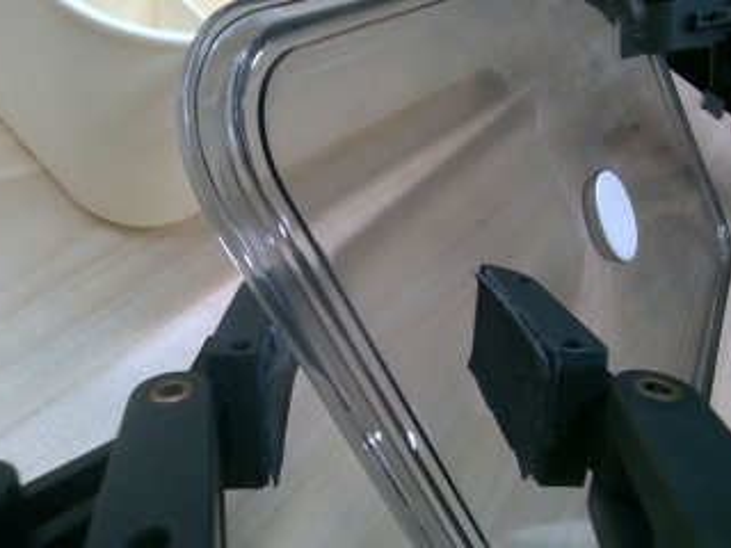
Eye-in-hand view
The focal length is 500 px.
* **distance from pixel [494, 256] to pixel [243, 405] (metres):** 0.174
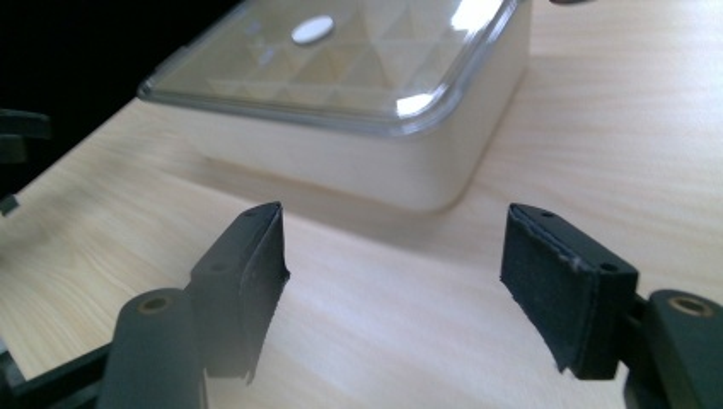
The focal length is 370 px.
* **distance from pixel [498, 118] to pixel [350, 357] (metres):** 0.190
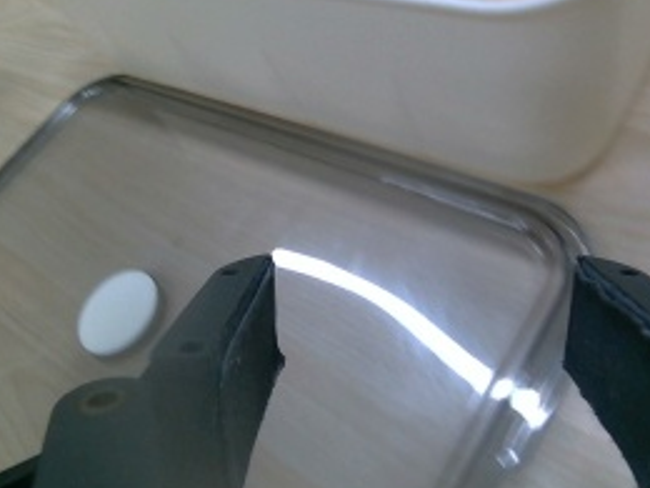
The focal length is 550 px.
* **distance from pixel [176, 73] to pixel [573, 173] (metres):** 0.190
